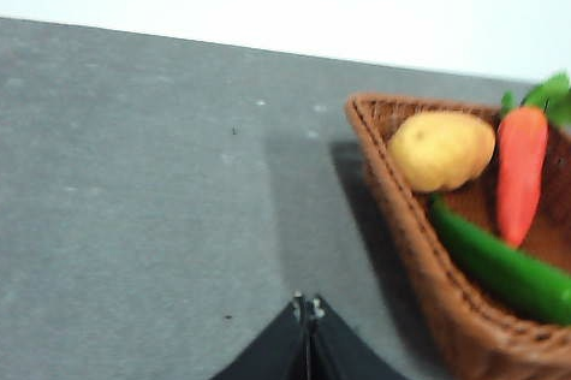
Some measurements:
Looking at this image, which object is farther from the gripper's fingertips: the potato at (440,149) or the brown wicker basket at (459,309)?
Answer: the potato
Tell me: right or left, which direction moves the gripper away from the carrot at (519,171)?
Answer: left
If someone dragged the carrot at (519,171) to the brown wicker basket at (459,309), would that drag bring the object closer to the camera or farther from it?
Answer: closer
